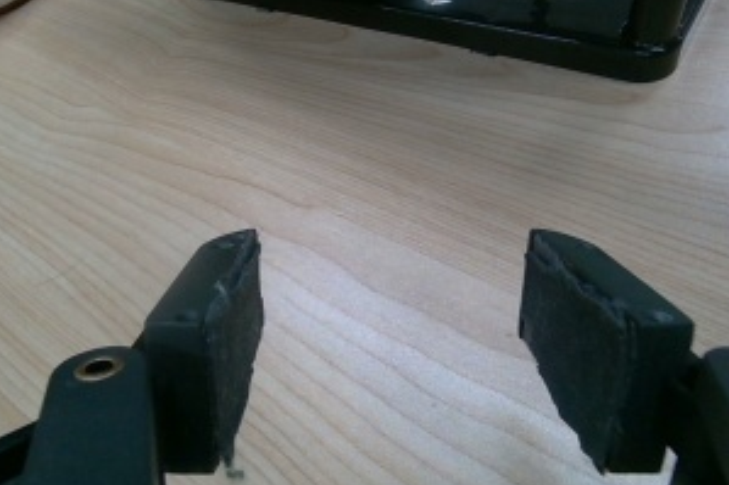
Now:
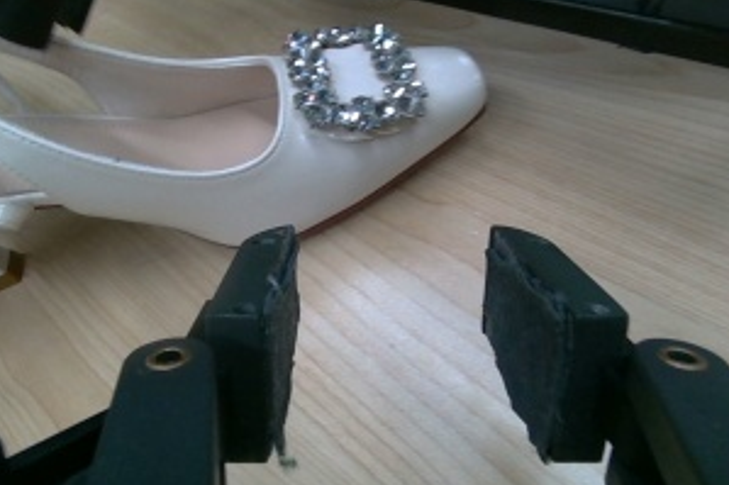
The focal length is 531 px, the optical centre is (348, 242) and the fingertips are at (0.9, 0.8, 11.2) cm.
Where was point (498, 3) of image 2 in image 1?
[371, 17]
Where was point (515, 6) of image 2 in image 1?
[385, 18]
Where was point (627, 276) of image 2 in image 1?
[463, 259]
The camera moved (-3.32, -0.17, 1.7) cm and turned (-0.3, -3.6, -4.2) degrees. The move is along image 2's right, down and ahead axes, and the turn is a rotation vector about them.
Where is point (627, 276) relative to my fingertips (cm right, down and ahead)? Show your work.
In image 1: (463, 259)
Lens distortion: small
Corrected for the turn = (463, 259) rotated by (0.3, 3.6, 4.2) degrees = (497, 266)
Parallax in x = 497 - 627 = -130 px
Pixels from centre = 497 - 348 = 149 px
Depth = (focal length * move right - pixels from centre * move ahead) / parallax = (531 * (-3.32) - 149 * 1.7) / (-130) = (-1762.92 - 253.3) / (-130) = -2016.22 / (-130) = 15.5 cm
Right of the camera = (x - centre x) * depth / focal length = (627 - 348) * 15.5 / 531 = 8.1 cm
Down from the camera = (y - centre y) * depth / focal length = (276 - 242) * 15.5 / 531 = 1.0 cm
From the fingertips = (right, down, depth) - fingertips = (8.1, 1.0, 15.5) - (0.9, 0.8, 11.2) = (7.2, 0.2, 4.3) cm
Is that point where the fingertips would close? no
